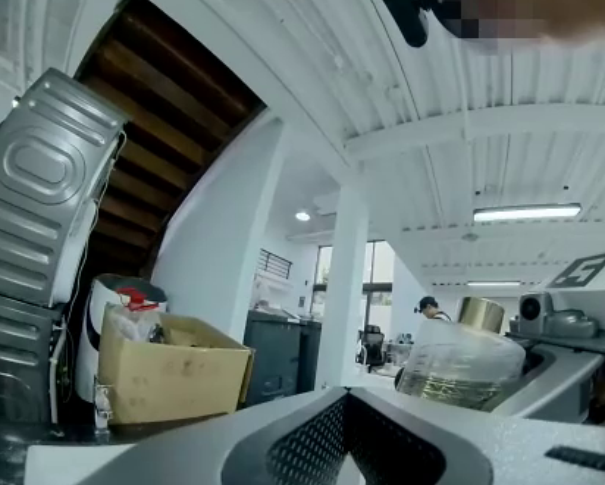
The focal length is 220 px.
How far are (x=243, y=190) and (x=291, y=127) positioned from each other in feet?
2.019

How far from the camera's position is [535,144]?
130.0 centimetres

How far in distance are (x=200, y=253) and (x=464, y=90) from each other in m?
2.155

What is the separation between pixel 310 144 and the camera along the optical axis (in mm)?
1829

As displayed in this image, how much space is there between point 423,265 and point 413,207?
2.216 m

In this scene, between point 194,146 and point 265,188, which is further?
point 194,146

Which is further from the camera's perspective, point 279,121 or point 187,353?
point 279,121

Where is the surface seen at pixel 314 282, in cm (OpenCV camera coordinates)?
(25.9, 88.0, 482.2)

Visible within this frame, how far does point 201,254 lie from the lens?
1673mm

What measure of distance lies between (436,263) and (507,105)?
3.783 metres

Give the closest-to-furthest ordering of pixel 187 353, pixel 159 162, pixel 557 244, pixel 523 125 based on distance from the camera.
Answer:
pixel 187 353 < pixel 523 125 < pixel 159 162 < pixel 557 244

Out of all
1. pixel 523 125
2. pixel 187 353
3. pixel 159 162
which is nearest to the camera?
pixel 187 353

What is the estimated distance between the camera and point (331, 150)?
1840 mm

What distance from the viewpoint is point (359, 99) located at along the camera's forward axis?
1633 mm

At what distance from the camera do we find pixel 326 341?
5.560ft

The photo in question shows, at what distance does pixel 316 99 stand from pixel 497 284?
16.423 feet

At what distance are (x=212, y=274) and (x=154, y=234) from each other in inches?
48.67

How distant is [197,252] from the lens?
68.97 inches

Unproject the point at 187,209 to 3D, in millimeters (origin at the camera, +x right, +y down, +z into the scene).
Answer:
(-1230, -372, 2363)

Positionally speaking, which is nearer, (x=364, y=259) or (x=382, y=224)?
(x=364, y=259)

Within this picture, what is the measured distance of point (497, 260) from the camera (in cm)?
345.4

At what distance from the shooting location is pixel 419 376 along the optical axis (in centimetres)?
9.6

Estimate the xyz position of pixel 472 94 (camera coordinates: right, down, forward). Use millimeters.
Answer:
(1166, -1176, 1237)
